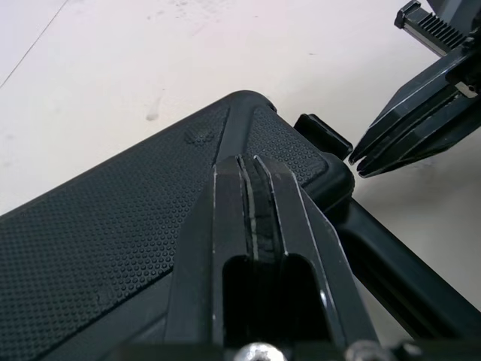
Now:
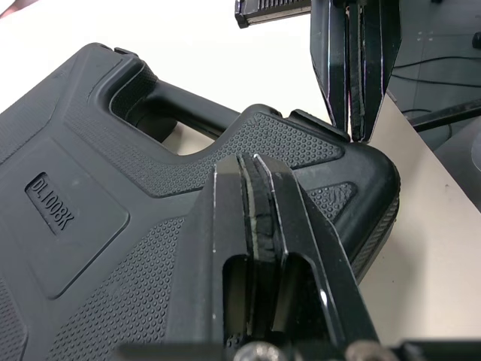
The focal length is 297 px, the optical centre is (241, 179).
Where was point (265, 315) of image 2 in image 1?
on the gripper
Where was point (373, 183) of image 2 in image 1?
moved
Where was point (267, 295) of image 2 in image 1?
on the gripper
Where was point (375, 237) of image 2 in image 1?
on the gripper
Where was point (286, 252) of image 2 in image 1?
on the gripper
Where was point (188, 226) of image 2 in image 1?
on the gripper
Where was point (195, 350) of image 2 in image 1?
on the gripper
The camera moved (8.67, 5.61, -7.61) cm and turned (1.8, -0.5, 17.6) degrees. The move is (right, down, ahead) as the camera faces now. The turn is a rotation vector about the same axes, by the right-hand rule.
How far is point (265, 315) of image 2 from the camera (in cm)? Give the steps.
Match in image 1: it moves with the camera, so can't triangulate
Estimated depth ~ 6.2 cm
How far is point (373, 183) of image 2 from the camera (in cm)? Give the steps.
Match in image 1: it moved, so can't triangulate
Estimated depth ~ 10.0 cm
